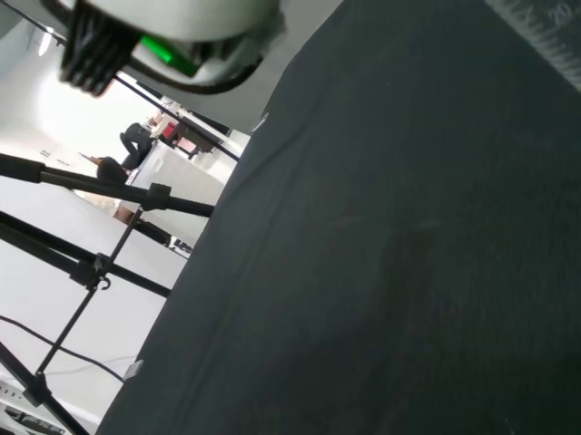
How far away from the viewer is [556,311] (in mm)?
189

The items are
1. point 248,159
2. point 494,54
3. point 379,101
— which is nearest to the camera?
point 494,54

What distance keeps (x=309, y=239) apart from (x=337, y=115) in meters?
0.173

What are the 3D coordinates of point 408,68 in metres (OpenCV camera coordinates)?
(0.092, -0.120, 0.443)

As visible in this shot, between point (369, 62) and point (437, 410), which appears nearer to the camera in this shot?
point (437, 410)

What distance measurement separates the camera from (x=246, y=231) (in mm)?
584

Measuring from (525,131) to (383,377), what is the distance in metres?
0.132

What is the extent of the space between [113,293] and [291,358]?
6.468ft

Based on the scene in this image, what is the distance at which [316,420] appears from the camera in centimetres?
27.2

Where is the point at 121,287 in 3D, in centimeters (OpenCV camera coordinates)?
(-67.6, 27.4, 219.1)

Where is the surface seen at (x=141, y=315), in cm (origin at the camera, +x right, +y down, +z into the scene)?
(-59.2, 38.1, 217.1)

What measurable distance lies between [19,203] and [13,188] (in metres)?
0.071

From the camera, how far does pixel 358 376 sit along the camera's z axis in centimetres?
26.4

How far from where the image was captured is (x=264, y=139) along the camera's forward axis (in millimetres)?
780

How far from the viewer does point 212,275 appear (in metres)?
0.595

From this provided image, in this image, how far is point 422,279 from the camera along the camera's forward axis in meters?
0.264

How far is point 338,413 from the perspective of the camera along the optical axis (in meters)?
0.260

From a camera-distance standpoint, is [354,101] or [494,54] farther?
[354,101]

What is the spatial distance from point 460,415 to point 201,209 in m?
0.683

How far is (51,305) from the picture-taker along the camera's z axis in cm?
199.6

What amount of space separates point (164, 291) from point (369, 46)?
2.532ft

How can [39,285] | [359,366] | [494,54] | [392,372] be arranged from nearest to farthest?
[392,372] → [359,366] → [494,54] → [39,285]

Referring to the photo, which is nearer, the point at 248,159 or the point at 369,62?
the point at 369,62
